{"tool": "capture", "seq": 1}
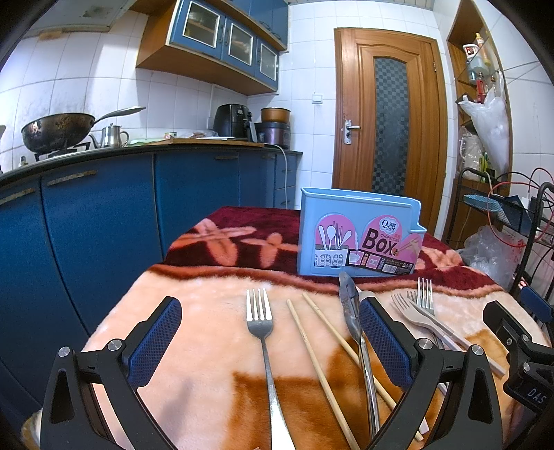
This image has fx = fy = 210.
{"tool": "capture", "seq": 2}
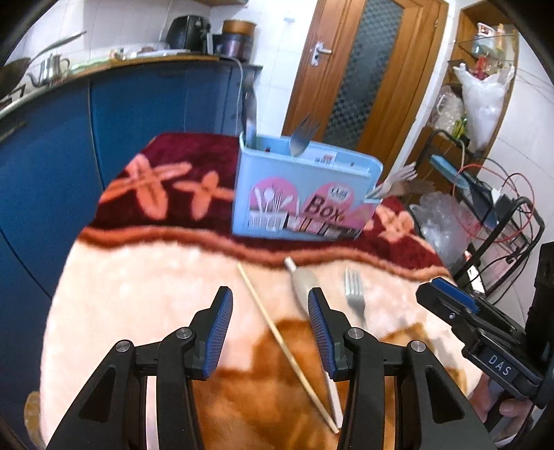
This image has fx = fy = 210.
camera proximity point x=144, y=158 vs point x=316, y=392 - Point x=316, y=392
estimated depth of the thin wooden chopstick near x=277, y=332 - 18 cm
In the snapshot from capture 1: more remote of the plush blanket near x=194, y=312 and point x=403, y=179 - Point x=403, y=179
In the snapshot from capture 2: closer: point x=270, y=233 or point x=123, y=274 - Point x=123, y=274
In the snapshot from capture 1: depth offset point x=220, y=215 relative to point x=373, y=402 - 39 cm
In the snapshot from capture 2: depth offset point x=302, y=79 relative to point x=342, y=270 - 85 cm
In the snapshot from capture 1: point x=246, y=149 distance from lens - 99 cm
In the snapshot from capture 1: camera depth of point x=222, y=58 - 87 cm
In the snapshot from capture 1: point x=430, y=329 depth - 16 cm
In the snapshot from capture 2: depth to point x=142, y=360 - 6 cm
